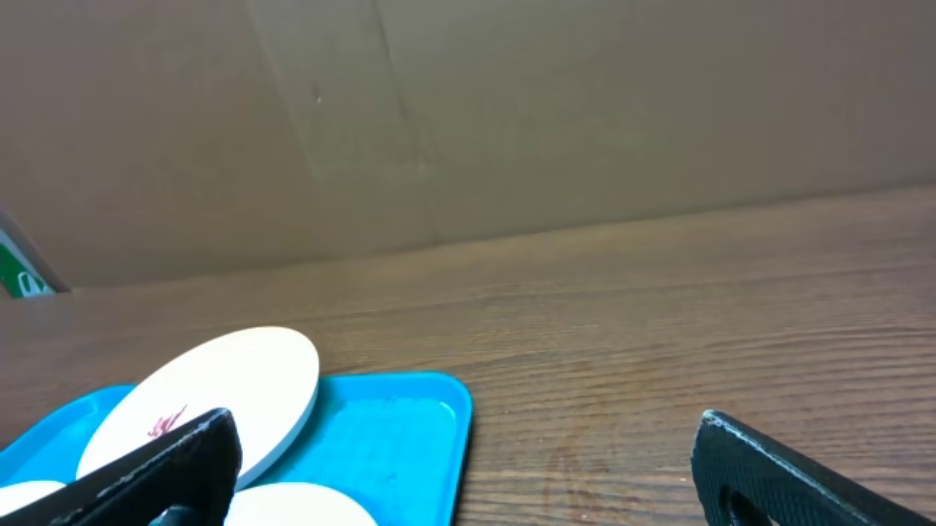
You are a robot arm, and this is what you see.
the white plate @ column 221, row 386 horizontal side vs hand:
left
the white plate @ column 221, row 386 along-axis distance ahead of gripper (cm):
26.9
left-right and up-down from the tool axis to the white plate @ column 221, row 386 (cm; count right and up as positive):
-22.2, -21.1
